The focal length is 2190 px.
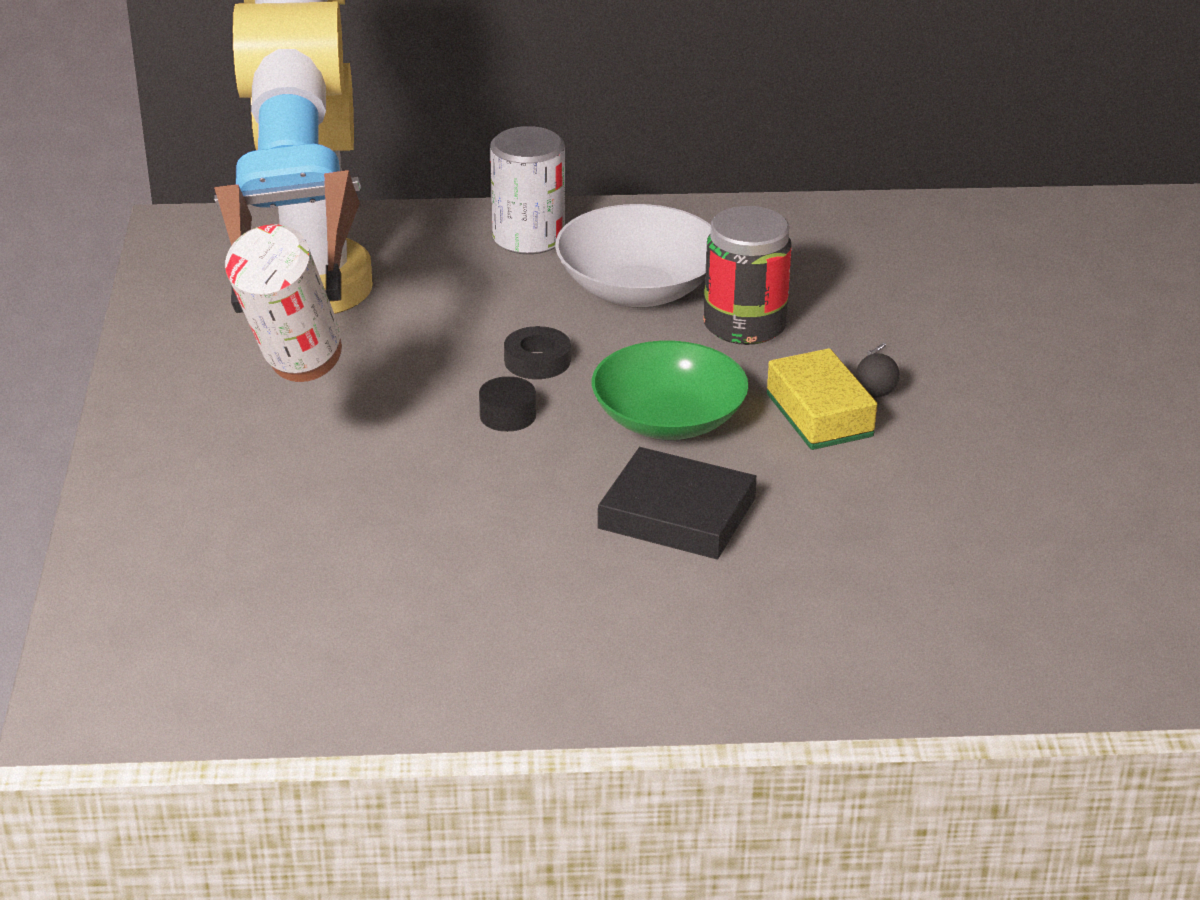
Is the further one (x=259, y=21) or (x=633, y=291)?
(x=633, y=291)

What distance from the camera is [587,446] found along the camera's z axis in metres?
1.931

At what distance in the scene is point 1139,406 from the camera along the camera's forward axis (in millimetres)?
1988

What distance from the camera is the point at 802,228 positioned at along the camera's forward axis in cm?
225.2

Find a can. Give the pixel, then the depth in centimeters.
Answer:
(527, 189), 215.7 centimeters

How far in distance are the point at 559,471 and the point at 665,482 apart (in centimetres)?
10.7

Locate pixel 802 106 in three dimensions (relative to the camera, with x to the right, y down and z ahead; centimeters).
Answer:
(22.7, -38.6, 245.4)

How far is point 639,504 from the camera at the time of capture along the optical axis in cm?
181.8

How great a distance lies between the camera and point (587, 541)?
1.819 meters

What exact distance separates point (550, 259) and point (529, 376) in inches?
8.61

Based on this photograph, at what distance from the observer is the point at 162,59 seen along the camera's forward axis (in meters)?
2.380

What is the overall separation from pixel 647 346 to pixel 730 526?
255 mm

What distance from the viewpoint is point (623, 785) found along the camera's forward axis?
1308 mm

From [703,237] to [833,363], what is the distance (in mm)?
254

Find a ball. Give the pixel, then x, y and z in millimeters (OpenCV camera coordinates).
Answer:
(878, 374), at (251, -68, 1971)

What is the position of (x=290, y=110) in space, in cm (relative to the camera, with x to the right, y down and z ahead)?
(-26.1, -28.6, 184.0)

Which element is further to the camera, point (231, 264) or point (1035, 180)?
point (1035, 180)

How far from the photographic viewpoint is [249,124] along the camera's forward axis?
7.973 feet

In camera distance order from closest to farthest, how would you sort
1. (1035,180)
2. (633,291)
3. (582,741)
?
(582,741) < (633,291) < (1035,180)
